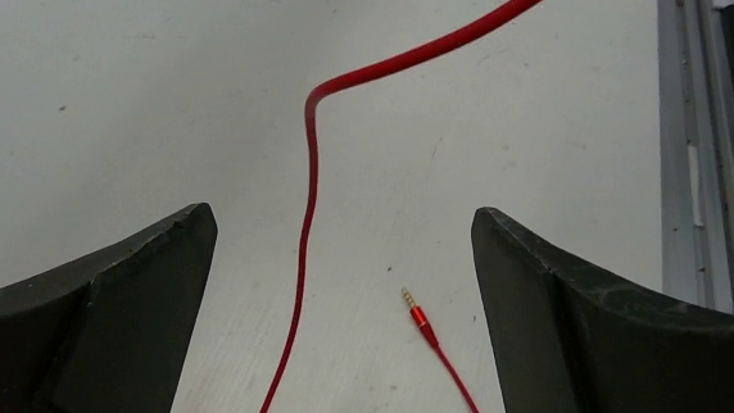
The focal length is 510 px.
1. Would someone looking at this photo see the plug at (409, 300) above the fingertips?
no
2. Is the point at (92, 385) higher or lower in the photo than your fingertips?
lower
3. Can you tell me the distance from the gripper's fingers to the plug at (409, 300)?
approx. 167 mm
